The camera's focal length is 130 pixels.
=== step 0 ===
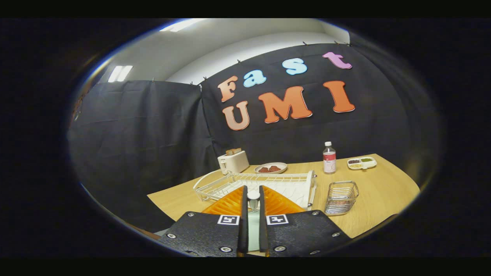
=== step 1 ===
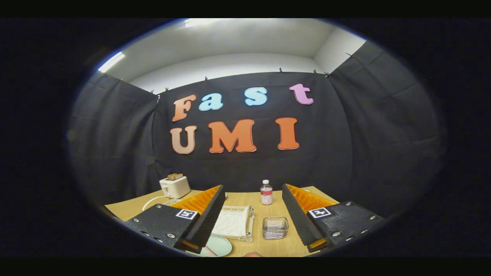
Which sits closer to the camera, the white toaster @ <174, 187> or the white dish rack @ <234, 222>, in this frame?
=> white dish rack
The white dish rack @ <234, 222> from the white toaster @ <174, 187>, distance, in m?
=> 0.435
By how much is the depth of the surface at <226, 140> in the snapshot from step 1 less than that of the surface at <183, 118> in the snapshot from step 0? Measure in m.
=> 0.251
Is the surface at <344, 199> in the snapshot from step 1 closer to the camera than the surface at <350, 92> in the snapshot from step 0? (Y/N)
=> N
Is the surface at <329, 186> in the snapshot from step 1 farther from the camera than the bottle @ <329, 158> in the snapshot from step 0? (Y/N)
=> Y
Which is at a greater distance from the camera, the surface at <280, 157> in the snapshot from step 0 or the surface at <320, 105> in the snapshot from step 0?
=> surface at <280, 157> in the snapshot from step 0
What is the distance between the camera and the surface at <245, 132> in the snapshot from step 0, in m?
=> 1.018
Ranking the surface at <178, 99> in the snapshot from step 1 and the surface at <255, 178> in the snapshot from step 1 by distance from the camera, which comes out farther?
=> surface at <178, 99> in the snapshot from step 1
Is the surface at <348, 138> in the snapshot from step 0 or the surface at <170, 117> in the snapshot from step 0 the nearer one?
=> surface at <348, 138> in the snapshot from step 0
